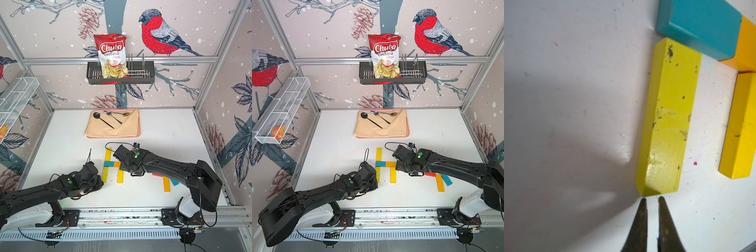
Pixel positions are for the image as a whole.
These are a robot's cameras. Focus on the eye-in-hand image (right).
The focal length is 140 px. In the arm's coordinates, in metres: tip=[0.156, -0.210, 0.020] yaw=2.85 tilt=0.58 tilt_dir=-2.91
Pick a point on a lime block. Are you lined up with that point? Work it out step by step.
Lime block: at (668, 115)
Spot straight below the gripper: (645, 194)
Offset right in the image ≈ 0.010 m
Offset up in the image ≈ 0.055 m
Image right, in the arm's axes = (cos(yaw), sin(yaw)) = (cos(2.85), sin(2.85)) = (-0.958, 0.287)
Image up, in the arm's axes = (-sin(yaw), cos(yaw)) = (-0.287, -0.958)
Move = offset right × image right + offset up × image up = 0.010 × (-0.958, 0.287) + 0.055 × (-0.287, -0.958) = (-0.025, -0.050) m
Goal = tip + move = (0.156, -0.210) + (-0.025, -0.050) = (0.131, -0.260) m
Length of the move = √((-0.025)² + (-0.050)²) = 0.056 m
Lined up (within 0.02 m)? 0.056 ≥ 0.02, so no
